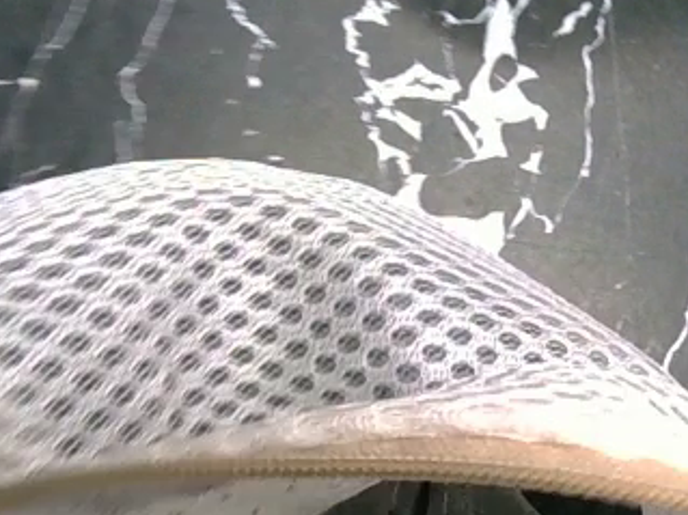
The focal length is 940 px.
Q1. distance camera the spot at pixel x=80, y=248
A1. Approximately 13.2 cm.

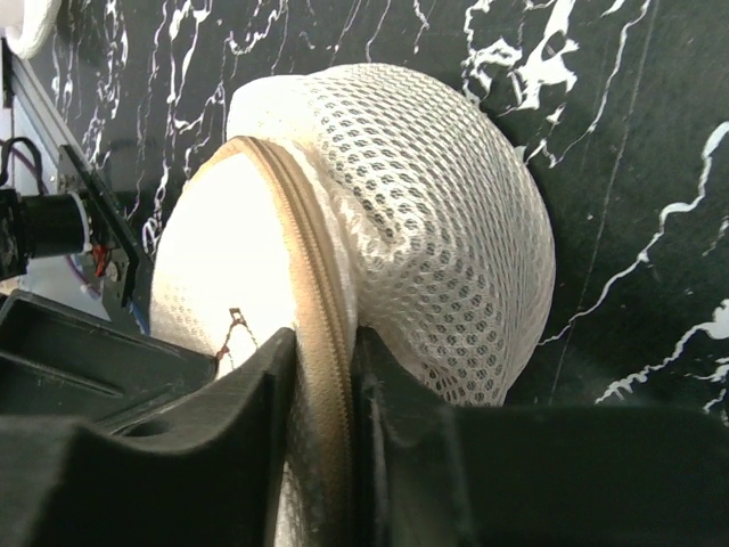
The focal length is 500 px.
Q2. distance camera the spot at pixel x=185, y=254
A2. Approximately 18.0 cm.

